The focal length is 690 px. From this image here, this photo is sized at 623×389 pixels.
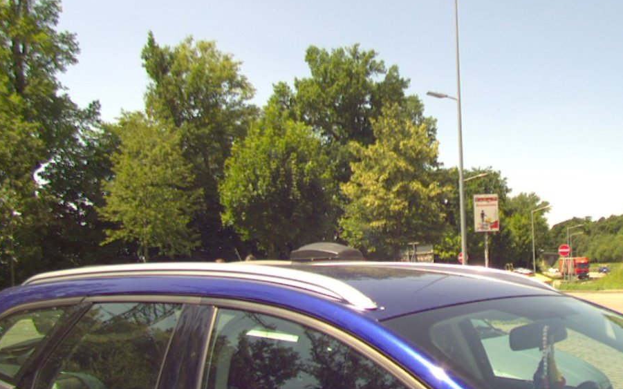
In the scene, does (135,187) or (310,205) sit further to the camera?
(310,205)

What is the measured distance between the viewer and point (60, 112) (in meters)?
38.3

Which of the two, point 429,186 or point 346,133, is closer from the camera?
point 429,186

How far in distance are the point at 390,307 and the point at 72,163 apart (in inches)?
1607

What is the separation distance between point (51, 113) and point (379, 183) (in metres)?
21.7

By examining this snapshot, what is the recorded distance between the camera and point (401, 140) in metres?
25.1

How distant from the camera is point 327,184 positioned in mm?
36118

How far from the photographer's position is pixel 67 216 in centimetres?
4170

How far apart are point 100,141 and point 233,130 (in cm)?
1139

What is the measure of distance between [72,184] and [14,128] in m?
7.25

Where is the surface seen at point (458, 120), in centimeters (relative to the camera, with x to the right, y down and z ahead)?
(581, -280, 2722)

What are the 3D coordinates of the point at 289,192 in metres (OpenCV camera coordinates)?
(-1.06, -0.07, 35.22)

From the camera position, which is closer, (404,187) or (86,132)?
(404,187)

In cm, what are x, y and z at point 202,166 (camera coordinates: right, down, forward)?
(-737, -179, 4828)

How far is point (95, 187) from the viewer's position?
1542 inches

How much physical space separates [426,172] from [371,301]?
22.3m

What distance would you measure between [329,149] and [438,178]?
152ft

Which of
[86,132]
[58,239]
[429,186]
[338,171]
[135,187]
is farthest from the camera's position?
[338,171]

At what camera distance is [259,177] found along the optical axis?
35.1 meters

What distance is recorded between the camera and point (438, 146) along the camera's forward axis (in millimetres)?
24223

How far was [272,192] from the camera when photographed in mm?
34706

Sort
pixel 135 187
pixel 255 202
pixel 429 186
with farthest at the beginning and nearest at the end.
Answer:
pixel 255 202 > pixel 135 187 > pixel 429 186

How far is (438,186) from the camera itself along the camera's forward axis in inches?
951
